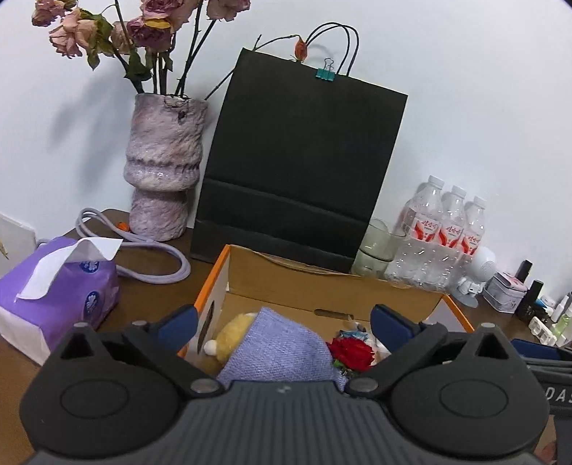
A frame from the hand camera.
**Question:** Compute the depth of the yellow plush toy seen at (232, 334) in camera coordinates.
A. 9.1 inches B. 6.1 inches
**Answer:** A

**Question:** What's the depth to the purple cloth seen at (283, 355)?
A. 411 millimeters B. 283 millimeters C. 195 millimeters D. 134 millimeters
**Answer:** C

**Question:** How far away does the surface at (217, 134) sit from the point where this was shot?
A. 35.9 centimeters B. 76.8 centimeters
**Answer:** A

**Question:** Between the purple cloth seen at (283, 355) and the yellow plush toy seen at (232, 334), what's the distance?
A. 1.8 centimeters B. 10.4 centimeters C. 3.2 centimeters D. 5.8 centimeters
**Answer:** D

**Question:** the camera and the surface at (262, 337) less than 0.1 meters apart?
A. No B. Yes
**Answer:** A

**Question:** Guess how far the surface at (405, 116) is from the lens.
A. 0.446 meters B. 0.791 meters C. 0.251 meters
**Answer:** A

